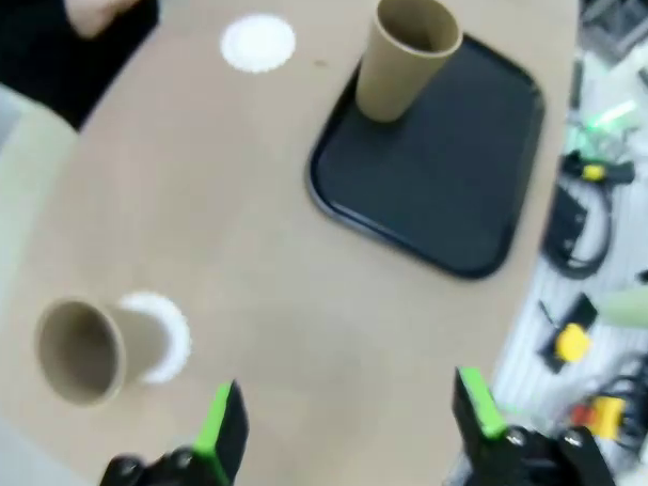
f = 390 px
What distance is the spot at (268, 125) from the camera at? 44.6 centimetres, roughly.
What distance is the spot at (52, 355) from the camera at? 25.8 centimetres, roughly.
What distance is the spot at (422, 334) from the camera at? 42.2 centimetres, roughly.
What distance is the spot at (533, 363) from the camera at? 57.5 centimetres, roughly.
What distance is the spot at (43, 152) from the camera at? 133.4 centimetres, roughly.
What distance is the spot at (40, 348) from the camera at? 24.2 centimetres, roughly.
